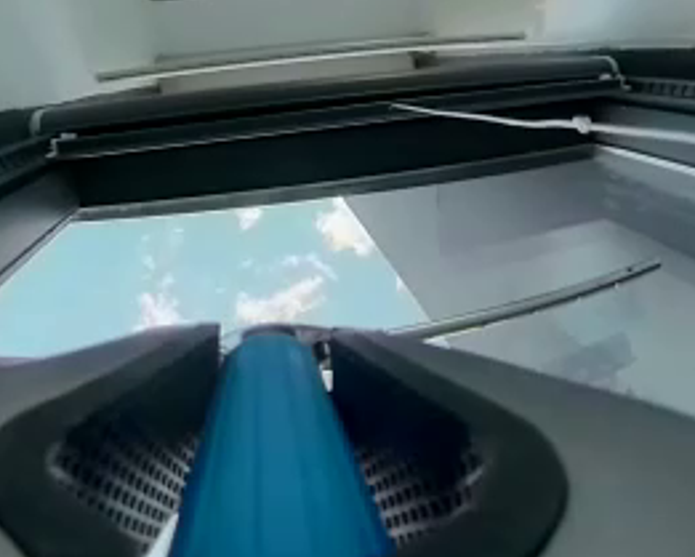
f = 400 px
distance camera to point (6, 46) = 10 inches.
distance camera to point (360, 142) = 15 inches.
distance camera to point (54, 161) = 12 inches.
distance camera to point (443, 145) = 16 inches.
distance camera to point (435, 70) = 15 inches.
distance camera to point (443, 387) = 3 inches.
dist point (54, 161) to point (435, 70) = 16 inches.
